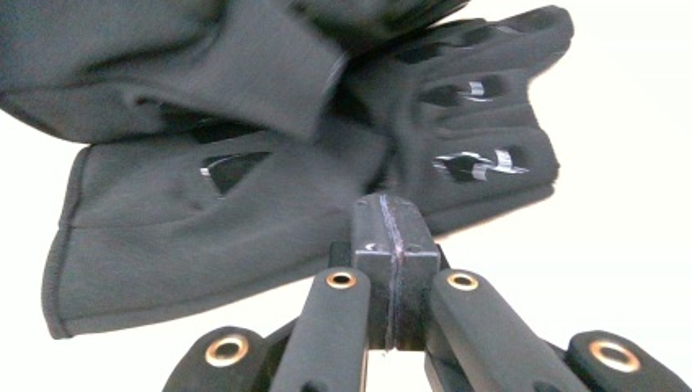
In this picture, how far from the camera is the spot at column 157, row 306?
12.9 cm
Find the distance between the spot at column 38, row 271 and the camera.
14.7 cm
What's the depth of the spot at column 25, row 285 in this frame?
14.5 cm
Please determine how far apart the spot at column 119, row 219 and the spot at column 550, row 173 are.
17.0 cm
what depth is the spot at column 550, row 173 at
13.5 cm
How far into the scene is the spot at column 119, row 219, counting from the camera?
14.1 cm
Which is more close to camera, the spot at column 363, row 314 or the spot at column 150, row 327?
the spot at column 363, row 314
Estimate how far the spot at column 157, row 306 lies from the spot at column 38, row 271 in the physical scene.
6.3 cm
